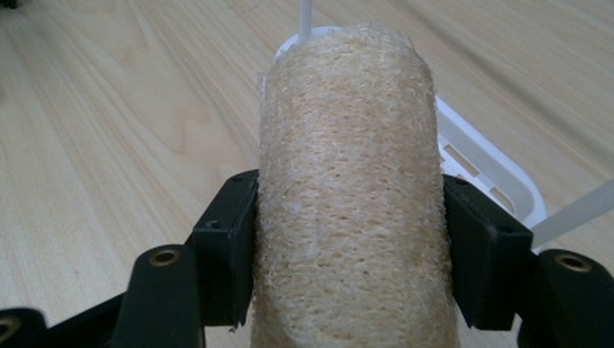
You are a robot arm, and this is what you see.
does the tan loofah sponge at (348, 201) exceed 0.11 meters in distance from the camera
no
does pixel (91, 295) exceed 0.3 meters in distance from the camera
no
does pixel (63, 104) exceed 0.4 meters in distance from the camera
no
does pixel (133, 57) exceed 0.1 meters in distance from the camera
yes
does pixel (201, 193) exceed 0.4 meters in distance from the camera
no
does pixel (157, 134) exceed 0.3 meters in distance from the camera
no
